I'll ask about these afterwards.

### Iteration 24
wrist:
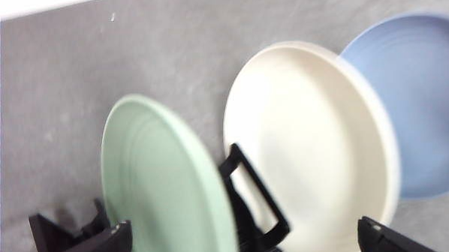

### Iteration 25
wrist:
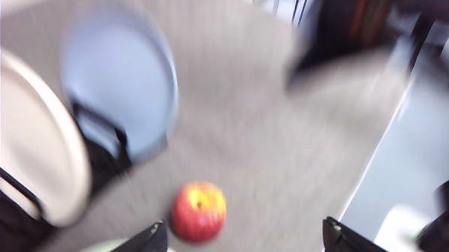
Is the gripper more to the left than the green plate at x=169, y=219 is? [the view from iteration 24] no
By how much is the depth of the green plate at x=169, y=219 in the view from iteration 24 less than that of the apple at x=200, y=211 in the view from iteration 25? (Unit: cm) 14.6
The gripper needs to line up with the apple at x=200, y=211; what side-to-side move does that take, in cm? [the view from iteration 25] 5.8 to the left
